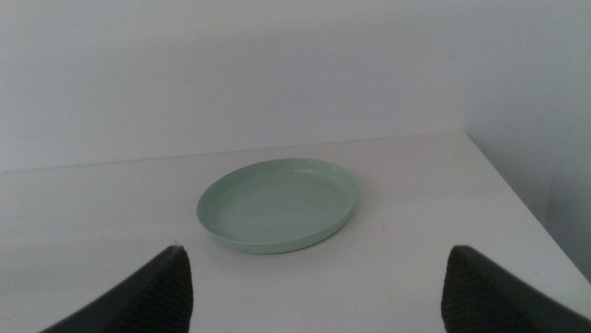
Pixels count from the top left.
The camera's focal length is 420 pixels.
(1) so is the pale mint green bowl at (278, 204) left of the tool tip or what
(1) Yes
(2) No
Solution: 1
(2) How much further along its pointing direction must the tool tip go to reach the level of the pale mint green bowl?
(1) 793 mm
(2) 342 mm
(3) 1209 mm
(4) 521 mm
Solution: 2
